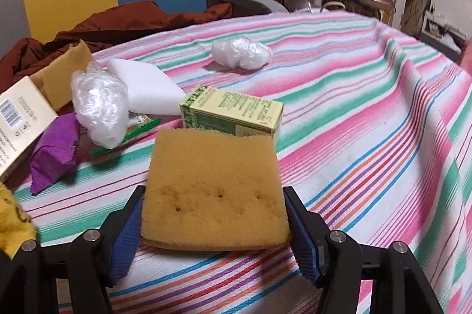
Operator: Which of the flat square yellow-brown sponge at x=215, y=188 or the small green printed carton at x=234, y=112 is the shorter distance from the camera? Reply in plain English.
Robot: Going with the flat square yellow-brown sponge.
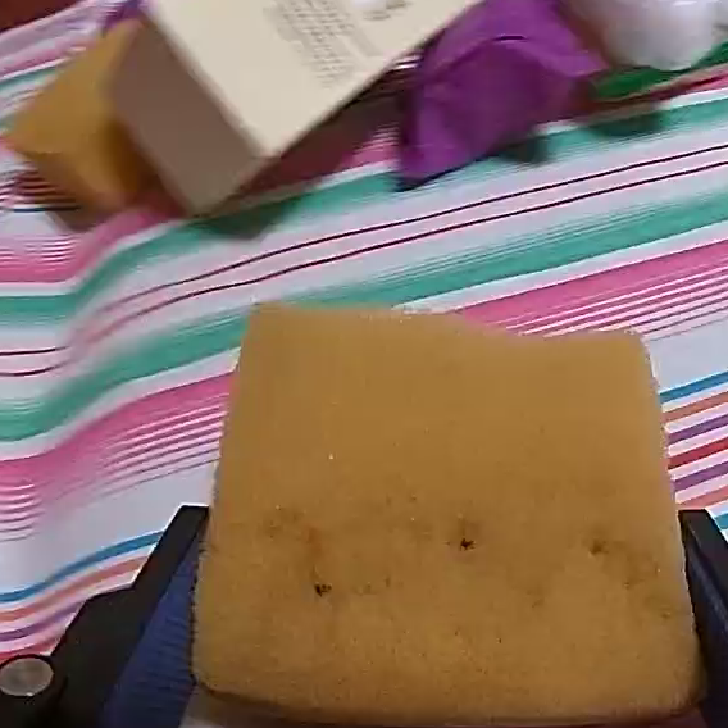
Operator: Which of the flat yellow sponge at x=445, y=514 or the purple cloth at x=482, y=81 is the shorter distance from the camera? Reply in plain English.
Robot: Going with the flat yellow sponge.
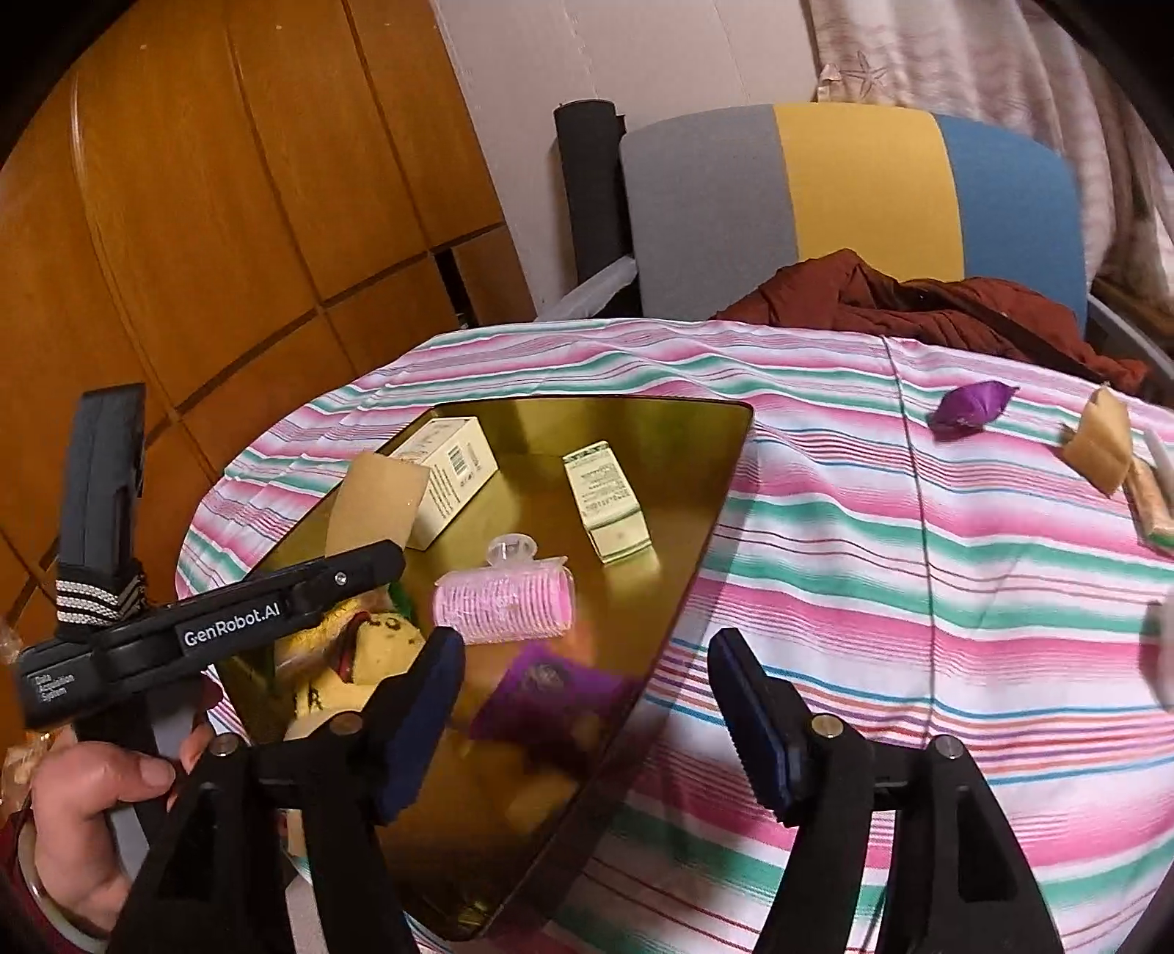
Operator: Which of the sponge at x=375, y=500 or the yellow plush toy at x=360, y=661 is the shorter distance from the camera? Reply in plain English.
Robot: Going with the yellow plush toy.
